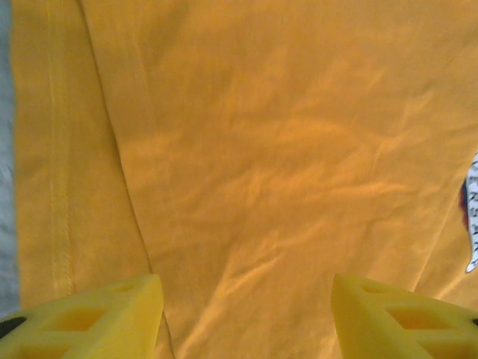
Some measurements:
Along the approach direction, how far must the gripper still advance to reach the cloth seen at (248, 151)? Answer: About 3.9 inches
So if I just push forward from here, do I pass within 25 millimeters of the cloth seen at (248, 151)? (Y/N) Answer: Y
